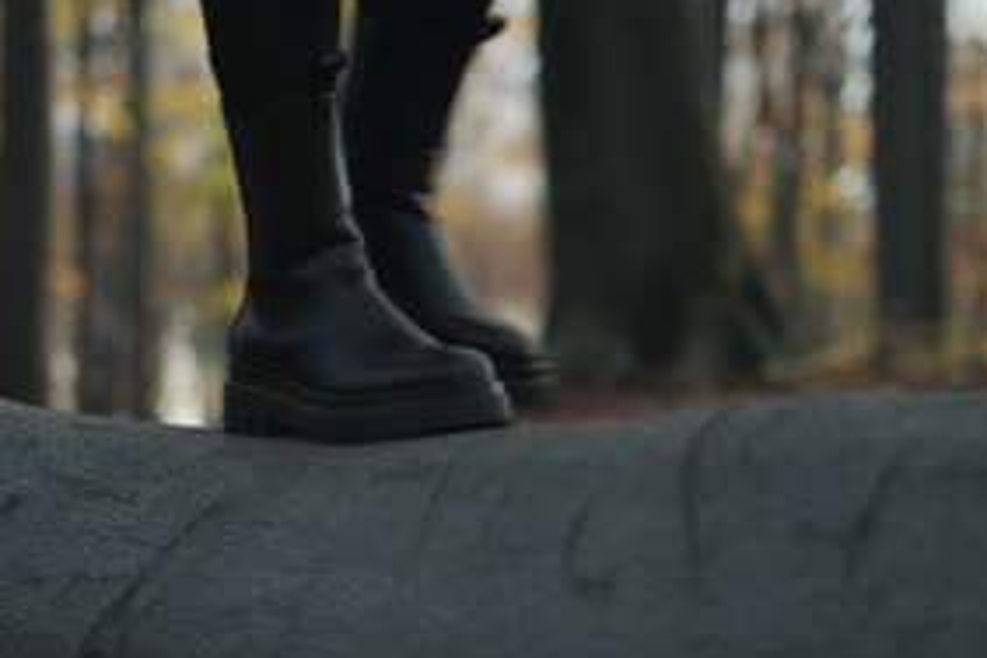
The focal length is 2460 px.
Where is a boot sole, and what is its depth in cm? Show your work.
Position in the image: (358, 414)
Opposite edges: (225, 414), (509, 414)
Apparent span = 509 − 225 = 284 px
Physical span ≈ 26.8 cm
Depth = focal length × physical span / apparent span = 2460 × 26.8 / 284 = 232.1 cm
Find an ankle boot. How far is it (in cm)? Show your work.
Position in the image: (404, 190)
Opposite edges: (372, 22), (519, 407)
Apparent span = √((519 − 372)² + (407 − 22)²) = 412 px
Physical span ≈ 45.7 cm
Depth = focal length × physical span / apparent span = 2460 × 45.7 / 412 = 272.9 cm
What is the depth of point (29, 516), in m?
2.191
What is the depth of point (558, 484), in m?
2.031
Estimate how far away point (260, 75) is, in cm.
236.9
